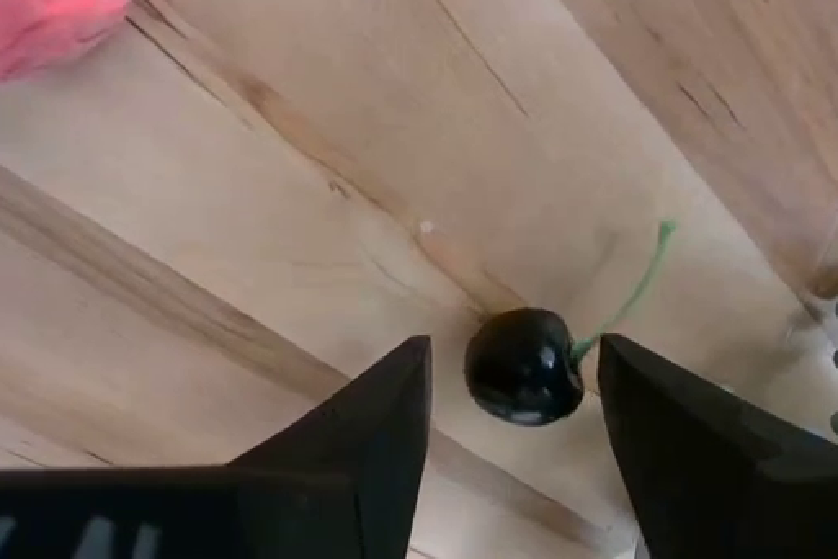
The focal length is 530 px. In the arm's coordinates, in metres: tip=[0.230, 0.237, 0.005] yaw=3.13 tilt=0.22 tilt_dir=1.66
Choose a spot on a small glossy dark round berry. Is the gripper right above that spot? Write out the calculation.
Small glossy dark round berry: pixel (521, 370)
Going straight down, the gripper lands at: (520, 340)
Offset right in the image ≈ 0.000 m
Offset up in the image ≈ -0.005 m
Image right, in the arm's axes = (cos(yaw), sin(yaw)) = (cos(3.13), sin(3.13)) = (-1.000, 0.012)
Image up, in the arm's axes = (-sin(yaw), cos(yaw)) = (-0.012, -1.000)
Move = offset right * image right + offset up * image up = 0.000 * (-1.000, 0.012) + (-0.005) * (-0.012, -1.000) = (0.000, 0.005) m
New position = tip + move = (0.230, 0.237) + (0.000, 0.005) = (0.230, 0.242) m
Length of the move = sqrt(0.000^2 + 0.005^2) = 0.005 m
Lined up (within 0.02 m)? 0.005 < 0.02, so yes
